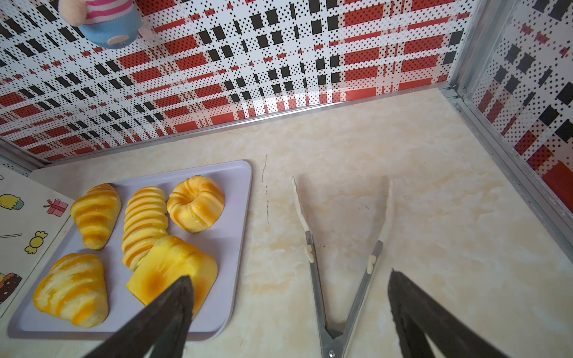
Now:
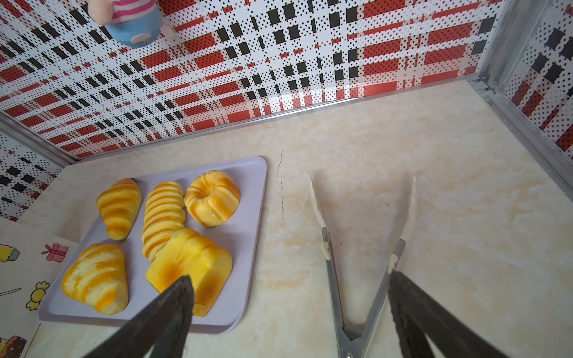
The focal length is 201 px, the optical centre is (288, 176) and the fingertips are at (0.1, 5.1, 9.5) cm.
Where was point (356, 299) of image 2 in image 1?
[338, 299]
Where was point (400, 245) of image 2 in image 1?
[377, 246]
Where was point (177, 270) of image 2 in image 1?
[161, 278]
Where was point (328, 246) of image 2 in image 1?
[311, 249]
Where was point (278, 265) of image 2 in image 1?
[264, 269]
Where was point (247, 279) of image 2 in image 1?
[233, 284]
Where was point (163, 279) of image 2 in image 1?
[146, 289]
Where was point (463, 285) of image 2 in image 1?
[434, 281]
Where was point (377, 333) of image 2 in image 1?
[357, 330]
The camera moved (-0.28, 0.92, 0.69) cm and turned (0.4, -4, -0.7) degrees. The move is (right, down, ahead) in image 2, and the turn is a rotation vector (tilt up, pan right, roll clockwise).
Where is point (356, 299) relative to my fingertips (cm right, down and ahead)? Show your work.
In image 1: (338, 299)
Lens distortion: small
Without the rotation = (338, 299) rotated by (-0.4, 4, 0.7) degrees = (352, 304)
Parallax in y = 304 − 299 = 5 px, too small to triangulate
Estimated depth ≈ 23.1 cm
Right of the camera ≈ 7.9 cm
Down from the camera ≈ 13.3 cm
From the fingertips = (right, down, depth) − fingertips = (7.9, 13.3, 23.1) − (0.1, 5.1, 9.5) = (7.8, 8.2, 13.6) cm
Would the fingertips close on that exact spot? no
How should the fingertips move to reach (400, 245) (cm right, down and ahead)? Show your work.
In image 1: (377, 246)
Lens distortion: small
Without the rotation = (377, 246) rotated by (-0.4, 4, 0.7) degrees = (394, 251)
Parallax in x = 394 − 400 = -6 px, too small to triangulate
Estimated depth ≈ 25.1 cm
Right of the camera ≈ 13.9 cm
Down from the camera ≈ 8.1 cm
From the fingertips = (right, down, depth) − fingertips = (13.9, 8.1, 25.1) − (0.1, 5.1, 9.5) = (13.8, 3.0, 15.6) cm
Would the fingertips close on that exact spot? no
